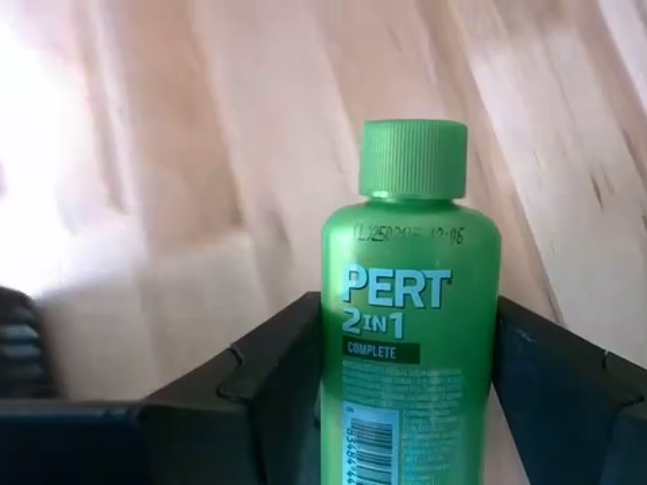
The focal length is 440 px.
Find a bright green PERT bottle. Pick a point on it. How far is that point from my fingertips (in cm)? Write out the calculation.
Where the fingertips would meet: pixel (407, 322), depth ≈ 11.0 cm
Bright green PERT bottle: pixel (410, 247), depth ≈ 8.4 cm
Forward = object depth - fingertip depth = 8.4 - 11.0 = -2.6 cm
Right of the fingertips ≈ -0.2 cm
Down from the fingertips ≈ -1.9 cm
Straight-line distance = √(forward² + right² + down²) = √((-2.6)² + (-0.2)² + (-1.9)²) = 3.2 cm
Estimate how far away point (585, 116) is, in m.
0.14
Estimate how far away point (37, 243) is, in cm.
16.6
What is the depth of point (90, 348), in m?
0.16
